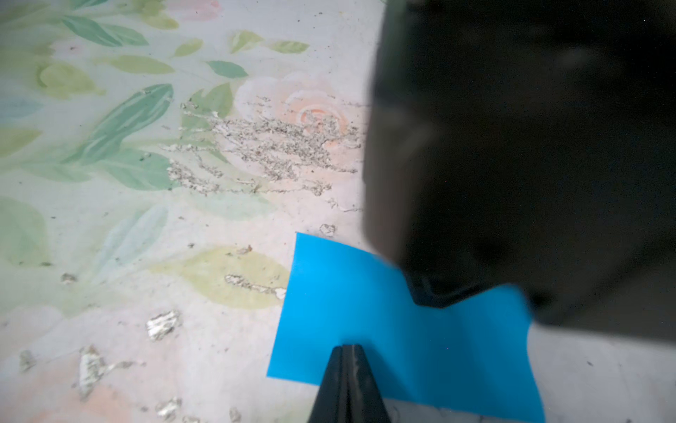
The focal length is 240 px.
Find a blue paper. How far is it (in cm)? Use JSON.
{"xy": [449, 357], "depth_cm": 10.7}
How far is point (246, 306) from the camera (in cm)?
10.3
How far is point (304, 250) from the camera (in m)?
0.118
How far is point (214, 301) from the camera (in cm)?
10.2
